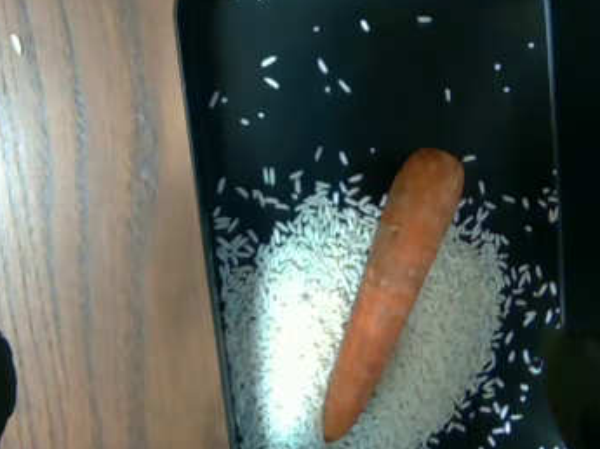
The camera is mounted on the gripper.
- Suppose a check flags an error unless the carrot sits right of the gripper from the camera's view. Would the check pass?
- yes
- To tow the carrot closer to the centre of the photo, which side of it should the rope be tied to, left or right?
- left
